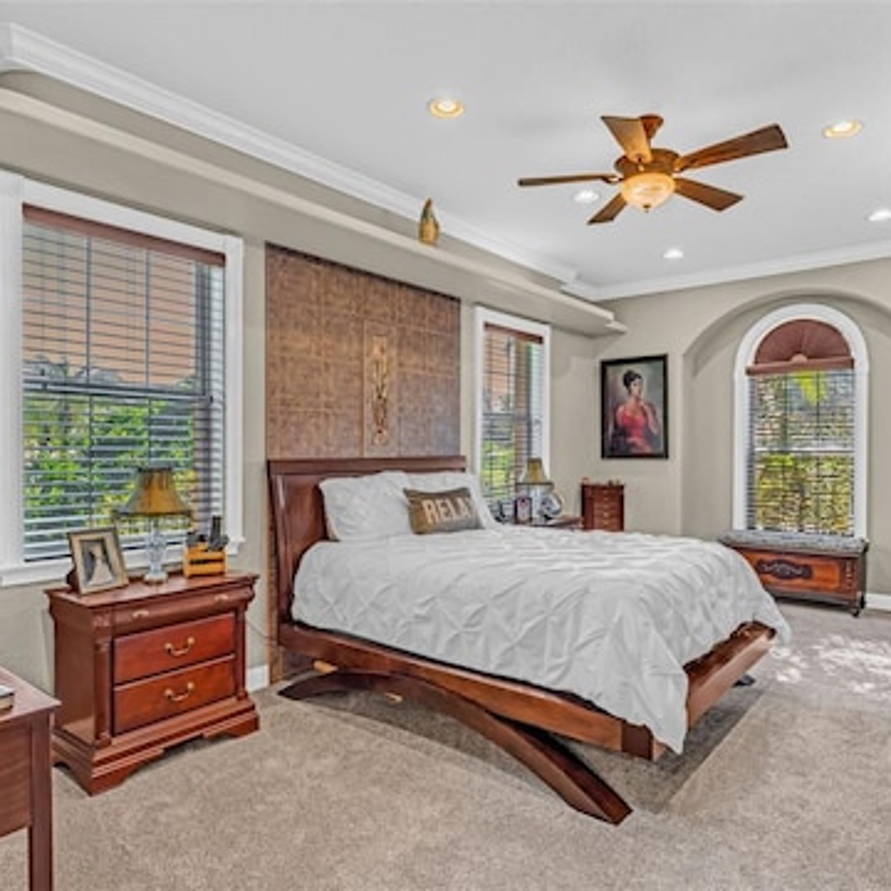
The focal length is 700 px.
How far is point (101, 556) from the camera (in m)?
2.873
